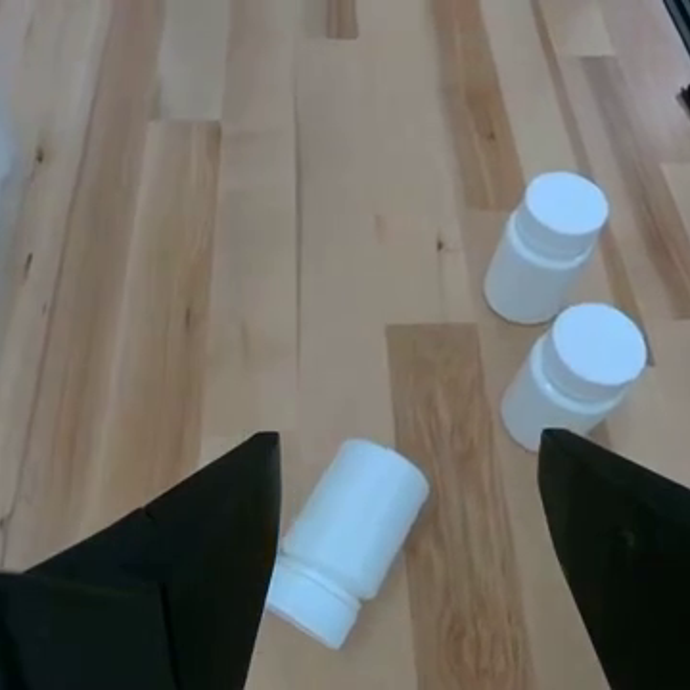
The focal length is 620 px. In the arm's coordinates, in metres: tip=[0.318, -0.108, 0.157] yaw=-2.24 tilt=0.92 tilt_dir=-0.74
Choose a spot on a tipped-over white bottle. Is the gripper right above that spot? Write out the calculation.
Tipped-over white bottle: at (349, 529)
Where the gripper would land: (360, 603)
Gap right in the image ≈ -0.004 m
Gap up in the image ≈ 0.023 m
Image right, in the arm's axes = (cos(yaw), sin(yaw)) = (cos(-2.24), sin(-2.24)) = (-0.620, -0.784)
Image up, in the arm's axes = (-sin(yaw), cos(yaw)) = (0.784, -0.620)
Move = gap right × image right + gap up × image up = -0.004 × (-0.620, -0.784) + 0.023 × (0.784, -0.620) = (0.021, -0.011) m
Target = tip + move = (0.318, -0.108) + (0.021, -0.011) = (0.339, -0.119) m
Length of the move = √(0.021² + (-0.011)²) = 0.024 m
Lined up (within 0.02 m)? 0.024 ≥ 0.02, so no
